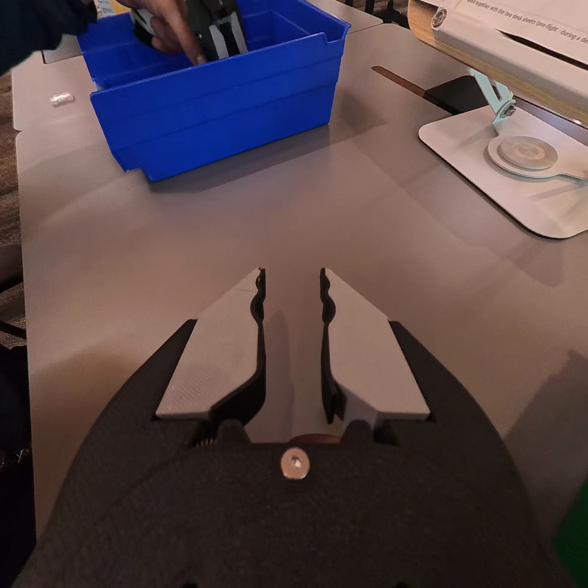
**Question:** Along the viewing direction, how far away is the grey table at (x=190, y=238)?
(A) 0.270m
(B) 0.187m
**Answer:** A

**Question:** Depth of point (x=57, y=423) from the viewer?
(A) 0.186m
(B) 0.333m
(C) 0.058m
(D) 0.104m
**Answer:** A

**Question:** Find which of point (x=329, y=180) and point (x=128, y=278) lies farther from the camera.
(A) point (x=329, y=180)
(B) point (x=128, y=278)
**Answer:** A

